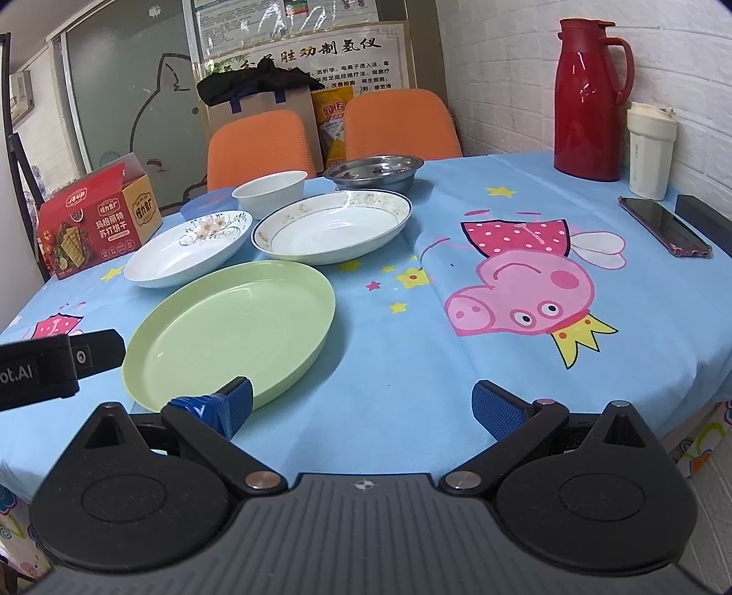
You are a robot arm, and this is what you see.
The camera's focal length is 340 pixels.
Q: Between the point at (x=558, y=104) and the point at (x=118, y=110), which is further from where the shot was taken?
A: Comparing the point at (x=118, y=110) with the point at (x=558, y=104), the object at greater depth is the point at (x=118, y=110).
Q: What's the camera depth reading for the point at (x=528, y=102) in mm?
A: From the lens, the point at (x=528, y=102) is about 736 mm away.
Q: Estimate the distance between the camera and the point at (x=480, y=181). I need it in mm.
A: The range from the camera to the point at (x=480, y=181) is 490 mm.
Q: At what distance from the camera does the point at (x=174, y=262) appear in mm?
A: The point at (x=174, y=262) is at a depth of 406 mm.
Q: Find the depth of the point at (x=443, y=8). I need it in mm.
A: The range from the camera to the point at (x=443, y=8) is 1004 mm.
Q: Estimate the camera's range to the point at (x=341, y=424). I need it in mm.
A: The camera's distance to the point at (x=341, y=424) comes out to 182 mm.
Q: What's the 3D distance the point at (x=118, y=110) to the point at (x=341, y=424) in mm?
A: The straight-line distance between the point at (x=118, y=110) and the point at (x=341, y=424) is 1868 mm.
